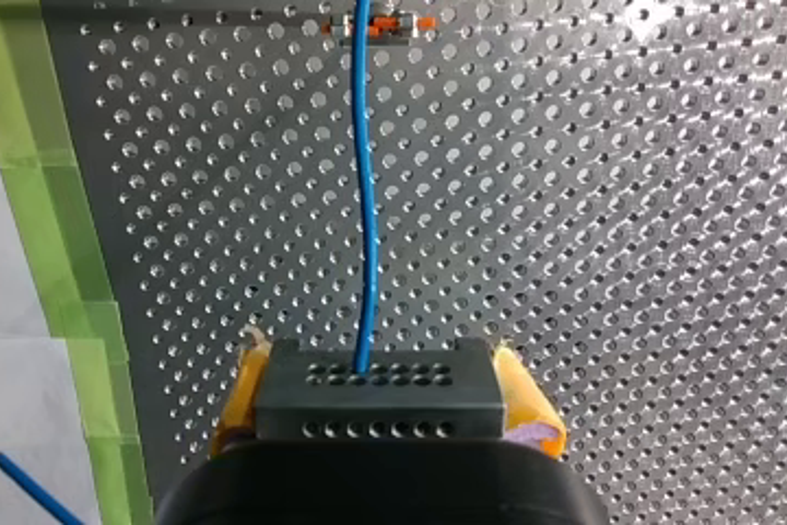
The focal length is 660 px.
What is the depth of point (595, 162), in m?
0.409
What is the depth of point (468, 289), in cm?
44.1
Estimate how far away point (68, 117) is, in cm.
40.2
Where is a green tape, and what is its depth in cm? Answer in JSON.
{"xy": [5, 40], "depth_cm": 38.7}
